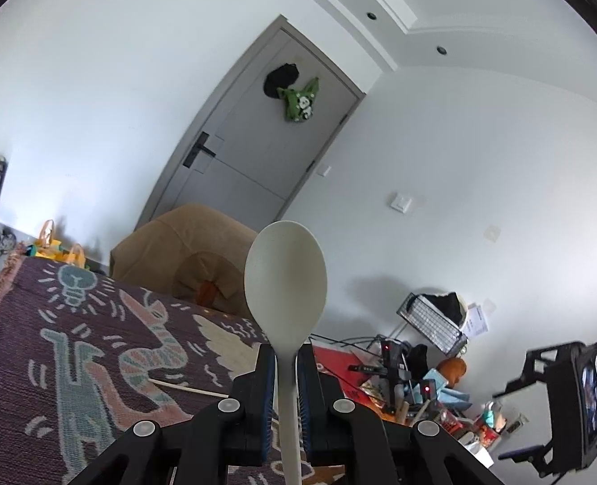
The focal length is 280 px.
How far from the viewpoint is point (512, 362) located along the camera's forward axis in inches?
25.35

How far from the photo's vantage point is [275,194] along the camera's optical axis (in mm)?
1865

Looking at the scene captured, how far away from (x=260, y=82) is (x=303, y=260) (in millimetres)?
1699

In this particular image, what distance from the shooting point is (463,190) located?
40.98 inches

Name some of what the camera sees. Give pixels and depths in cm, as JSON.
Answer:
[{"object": "tan armchair", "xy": [188, 247], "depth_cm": 71.3}, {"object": "cream plastic spoon", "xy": [285, 282], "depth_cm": 11.3}, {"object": "grey door", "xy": [255, 134], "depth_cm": 161.2}, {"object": "single wooden chopstick", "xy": [188, 388], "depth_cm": 32.1}, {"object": "patterned cloth", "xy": [57, 363], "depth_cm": 20.5}]

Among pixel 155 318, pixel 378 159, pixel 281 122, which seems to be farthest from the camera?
pixel 281 122

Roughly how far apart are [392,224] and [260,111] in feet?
3.380

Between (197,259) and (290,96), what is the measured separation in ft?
4.058

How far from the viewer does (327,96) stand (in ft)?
5.608

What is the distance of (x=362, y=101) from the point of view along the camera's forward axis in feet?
5.988

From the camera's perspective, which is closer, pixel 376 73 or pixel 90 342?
pixel 90 342

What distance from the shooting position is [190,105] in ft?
4.423

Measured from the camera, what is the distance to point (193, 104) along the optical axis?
53.19 inches

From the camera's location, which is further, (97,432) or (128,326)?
(128,326)

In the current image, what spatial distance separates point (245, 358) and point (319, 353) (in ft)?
0.970

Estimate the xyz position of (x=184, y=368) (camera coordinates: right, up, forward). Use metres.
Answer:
(-0.171, -0.186, 0.358)

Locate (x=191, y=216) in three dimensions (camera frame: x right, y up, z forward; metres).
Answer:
(-0.299, 0.078, 0.734)

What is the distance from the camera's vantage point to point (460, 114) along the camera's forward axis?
118.0 centimetres
